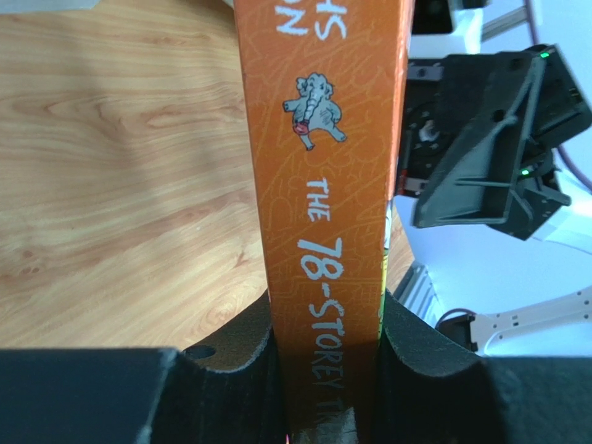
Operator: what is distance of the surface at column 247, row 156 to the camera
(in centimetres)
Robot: It's about 48.5 centimetres away.
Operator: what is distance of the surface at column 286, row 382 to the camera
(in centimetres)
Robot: It's about 9.4 centimetres away.
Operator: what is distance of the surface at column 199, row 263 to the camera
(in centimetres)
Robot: It's about 38.4 centimetres away.
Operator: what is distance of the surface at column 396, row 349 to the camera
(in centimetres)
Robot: It's about 7.5 centimetres away.
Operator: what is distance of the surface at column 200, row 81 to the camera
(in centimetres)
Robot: It's about 45.3 centimetres away.
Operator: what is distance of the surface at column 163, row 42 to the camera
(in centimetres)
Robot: It's about 42.4 centimetres away.
